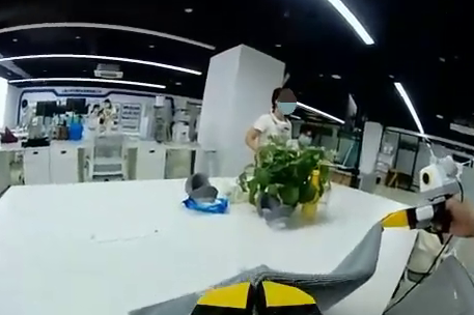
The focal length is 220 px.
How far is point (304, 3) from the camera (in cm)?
202.1
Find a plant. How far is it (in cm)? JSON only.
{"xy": [282, 169], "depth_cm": 84.0}
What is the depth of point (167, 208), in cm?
77.6
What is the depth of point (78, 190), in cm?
72.6
